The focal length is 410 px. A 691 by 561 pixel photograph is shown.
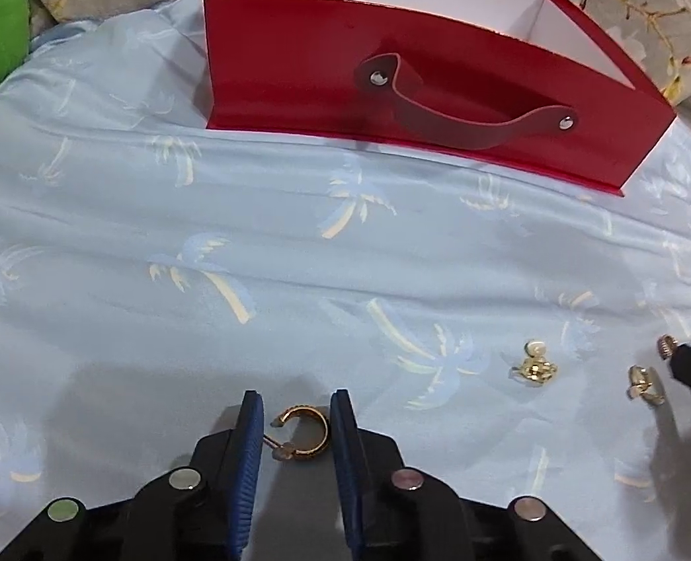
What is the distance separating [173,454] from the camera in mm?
110

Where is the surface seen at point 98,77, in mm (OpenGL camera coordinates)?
(-187, 163, -247)

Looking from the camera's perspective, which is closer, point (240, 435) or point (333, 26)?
point (240, 435)

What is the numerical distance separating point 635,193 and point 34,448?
17.32 inches

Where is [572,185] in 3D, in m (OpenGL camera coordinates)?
(0.172, 0.072, -0.266)

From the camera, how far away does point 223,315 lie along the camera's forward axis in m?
0.15

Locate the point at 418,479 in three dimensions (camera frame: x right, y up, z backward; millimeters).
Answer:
(16, -40, -75)

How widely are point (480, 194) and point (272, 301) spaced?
0.14 m

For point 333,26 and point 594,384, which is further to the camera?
point 333,26

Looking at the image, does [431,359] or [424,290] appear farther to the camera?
[424,290]

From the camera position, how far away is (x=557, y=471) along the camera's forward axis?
12.7 centimetres

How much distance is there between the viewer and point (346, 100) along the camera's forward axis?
0.22 meters

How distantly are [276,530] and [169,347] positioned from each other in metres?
0.07

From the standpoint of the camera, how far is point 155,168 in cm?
19.8

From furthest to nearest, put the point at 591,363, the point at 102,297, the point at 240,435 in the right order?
the point at 591,363 > the point at 102,297 > the point at 240,435

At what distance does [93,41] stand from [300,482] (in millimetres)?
404

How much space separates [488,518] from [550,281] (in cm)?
15.5

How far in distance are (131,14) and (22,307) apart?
0.32 meters

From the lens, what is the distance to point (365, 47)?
194 mm

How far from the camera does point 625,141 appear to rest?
238 mm

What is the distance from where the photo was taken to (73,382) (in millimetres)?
117

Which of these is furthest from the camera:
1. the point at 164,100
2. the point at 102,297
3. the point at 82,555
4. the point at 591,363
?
the point at 164,100

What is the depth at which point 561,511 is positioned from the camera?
0.12 metres
